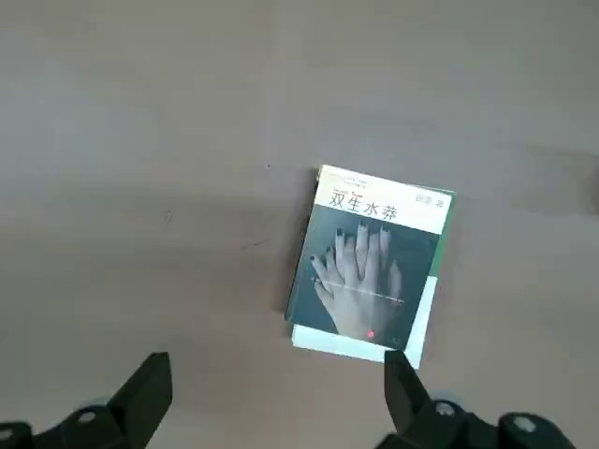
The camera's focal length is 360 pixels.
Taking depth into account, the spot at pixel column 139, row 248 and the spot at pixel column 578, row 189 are 62.5 centimetres apart.
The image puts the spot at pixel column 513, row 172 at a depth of 50.0 centimetres.
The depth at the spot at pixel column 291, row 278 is 52.4 centimetres.
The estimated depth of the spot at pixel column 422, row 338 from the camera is 49.0 centimetres.
